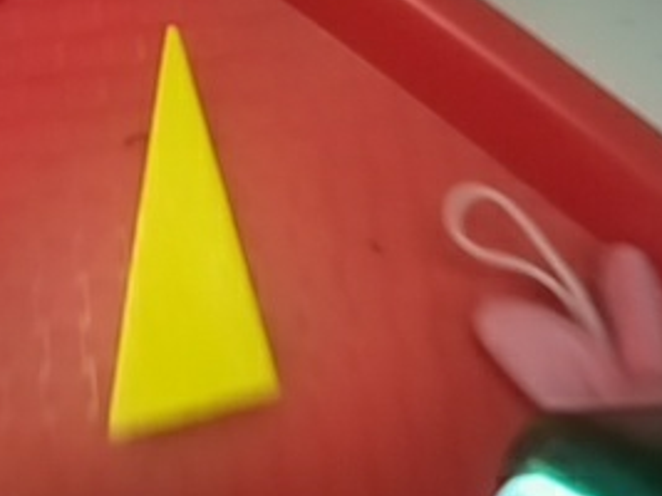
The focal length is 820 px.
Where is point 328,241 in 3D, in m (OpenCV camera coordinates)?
(0.000, -0.001, 0.157)

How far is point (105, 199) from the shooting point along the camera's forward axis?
151 mm

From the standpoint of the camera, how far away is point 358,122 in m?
0.162

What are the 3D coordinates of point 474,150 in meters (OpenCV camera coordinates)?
(0.028, -0.019, 0.165)

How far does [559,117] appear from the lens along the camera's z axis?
155 millimetres

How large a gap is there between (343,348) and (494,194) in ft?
0.137

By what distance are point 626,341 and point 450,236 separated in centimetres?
3.6

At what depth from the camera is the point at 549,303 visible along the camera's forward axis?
0.160 metres

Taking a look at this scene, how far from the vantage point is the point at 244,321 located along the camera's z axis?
122mm

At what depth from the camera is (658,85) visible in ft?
0.591

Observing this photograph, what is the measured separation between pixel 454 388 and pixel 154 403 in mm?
62

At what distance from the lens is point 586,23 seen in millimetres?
180

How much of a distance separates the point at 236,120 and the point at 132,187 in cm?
2.4

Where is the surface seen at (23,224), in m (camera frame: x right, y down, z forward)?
(-0.057, -0.004, 0.147)

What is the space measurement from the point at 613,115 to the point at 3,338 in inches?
4.65

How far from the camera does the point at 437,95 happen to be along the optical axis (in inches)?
6.40

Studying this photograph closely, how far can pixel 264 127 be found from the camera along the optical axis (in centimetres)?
15.9

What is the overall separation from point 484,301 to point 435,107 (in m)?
0.039
